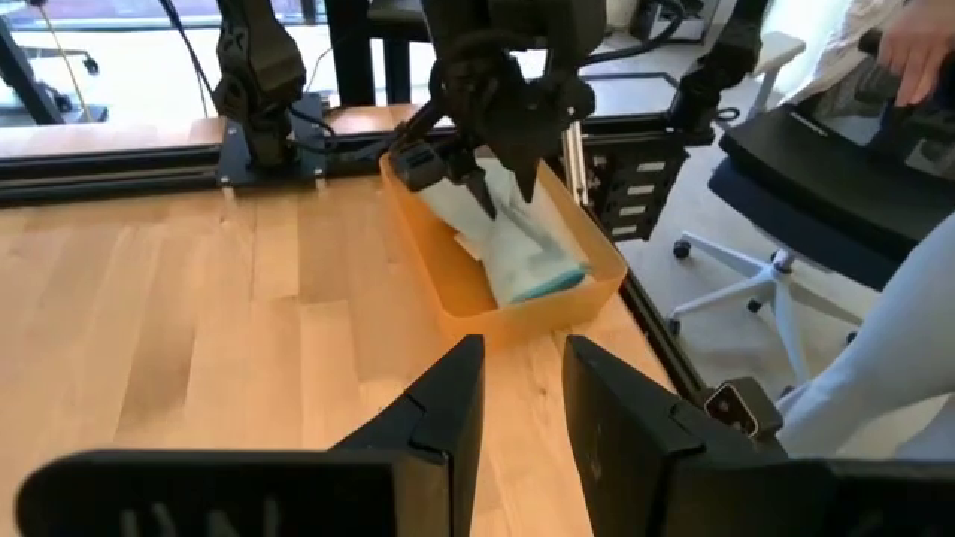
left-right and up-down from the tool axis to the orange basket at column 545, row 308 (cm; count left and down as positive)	[-4.6, 12.4]
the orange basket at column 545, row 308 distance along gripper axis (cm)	30.7
